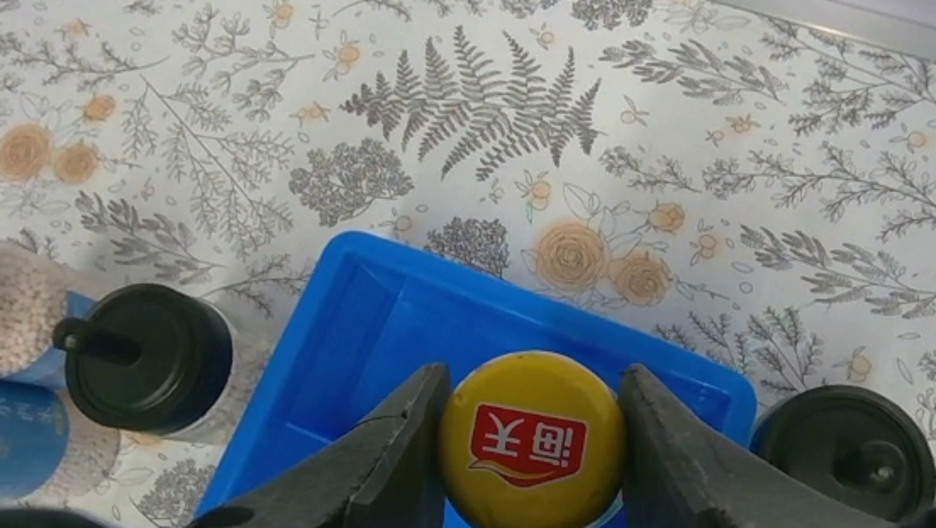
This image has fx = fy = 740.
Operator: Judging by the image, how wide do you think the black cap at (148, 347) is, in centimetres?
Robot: About 7 cm
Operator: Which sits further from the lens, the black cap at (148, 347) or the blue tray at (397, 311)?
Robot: The blue tray
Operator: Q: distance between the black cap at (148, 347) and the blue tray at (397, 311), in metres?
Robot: About 0.13 m
